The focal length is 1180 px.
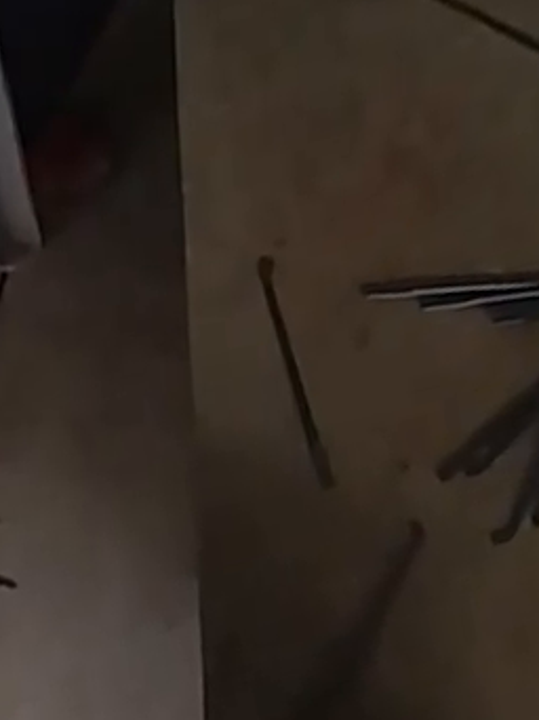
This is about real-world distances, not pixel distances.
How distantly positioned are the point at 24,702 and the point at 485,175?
58.4 cm

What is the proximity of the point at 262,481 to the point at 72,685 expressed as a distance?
1.650ft

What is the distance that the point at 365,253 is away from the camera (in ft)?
1.785

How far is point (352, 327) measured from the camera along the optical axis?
1.729 ft

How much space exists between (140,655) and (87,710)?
5.7 cm

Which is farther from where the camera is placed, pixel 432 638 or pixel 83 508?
pixel 83 508

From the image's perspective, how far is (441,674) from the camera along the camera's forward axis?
45.4 centimetres

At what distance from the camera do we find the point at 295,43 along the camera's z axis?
0.599 metres

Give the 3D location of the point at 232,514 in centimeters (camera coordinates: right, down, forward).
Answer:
(-1.5, 6.3, 48.0)

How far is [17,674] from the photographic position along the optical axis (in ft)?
3.051

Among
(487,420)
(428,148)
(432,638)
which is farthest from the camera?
(428,148)

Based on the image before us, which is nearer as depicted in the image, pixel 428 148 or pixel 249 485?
pixel 249 485

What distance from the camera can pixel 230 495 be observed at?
48.3 cm

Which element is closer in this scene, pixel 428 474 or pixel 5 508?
pixel 428 474

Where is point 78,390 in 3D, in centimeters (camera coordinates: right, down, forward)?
(-16.4, 2.7, 102.0)

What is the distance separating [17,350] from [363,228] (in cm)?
57.8

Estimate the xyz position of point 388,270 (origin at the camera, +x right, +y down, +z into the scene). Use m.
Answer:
(0.055, -0.041, 0.541)

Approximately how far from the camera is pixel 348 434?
506 millimetres

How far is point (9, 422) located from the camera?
1.037 m

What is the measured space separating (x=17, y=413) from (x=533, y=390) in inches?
24.54

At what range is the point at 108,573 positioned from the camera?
0.951 m

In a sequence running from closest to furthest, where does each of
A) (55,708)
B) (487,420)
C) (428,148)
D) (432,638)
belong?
(432,638), (487,420), (428,148), (55,708)

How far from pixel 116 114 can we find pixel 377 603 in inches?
28.07
